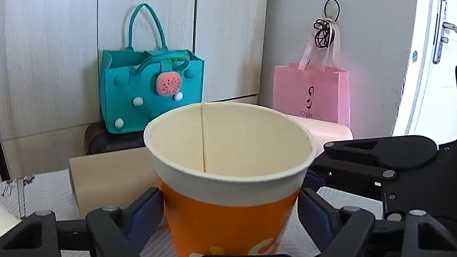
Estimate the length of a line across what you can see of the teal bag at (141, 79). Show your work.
Physical size ≈ 28.0 cm
Edge pixels: (101, 119), (172, 50)
Apparent size = √((172 - 101)² + (119 - 50)²) = 99 px
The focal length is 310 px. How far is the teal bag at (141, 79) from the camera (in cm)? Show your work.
Depth = focal length · physical size / apparent size = 310 · 28.0 / 99 = 87.7 cm
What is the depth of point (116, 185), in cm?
22.6
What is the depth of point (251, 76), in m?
1.30
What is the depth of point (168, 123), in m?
0.17
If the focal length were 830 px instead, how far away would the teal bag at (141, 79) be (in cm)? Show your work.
Depth = focal length · physical size / apparent size = 830 · 28.0 / 99 = 234.7 cm
